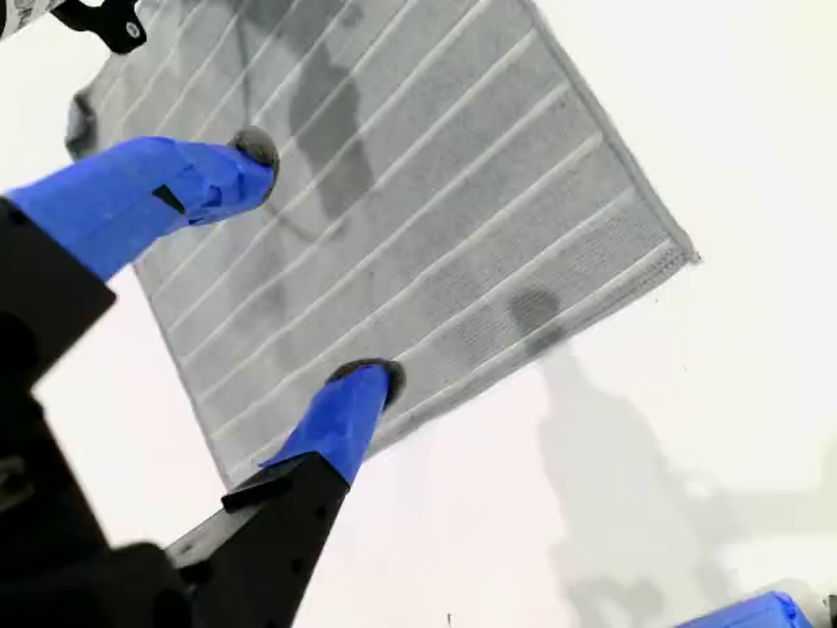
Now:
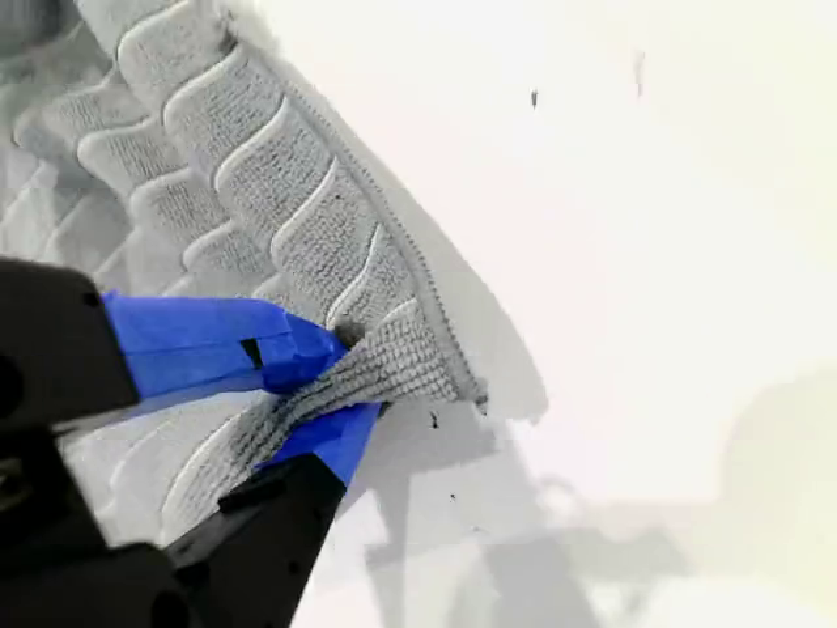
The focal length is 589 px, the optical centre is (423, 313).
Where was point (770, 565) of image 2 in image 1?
out of view
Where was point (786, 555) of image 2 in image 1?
out of view
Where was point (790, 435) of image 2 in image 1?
out of view
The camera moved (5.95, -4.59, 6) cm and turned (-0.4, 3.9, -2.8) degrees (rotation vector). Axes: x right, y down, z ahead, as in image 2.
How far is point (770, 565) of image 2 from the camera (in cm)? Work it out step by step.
In image 1: out of view, so can't triangulate
Estimated depth ≈ 12.9 cm
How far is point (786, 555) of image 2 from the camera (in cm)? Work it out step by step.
In image 1: out of view, so can't triangulate
Estimated depth ≈ 12.8 cm
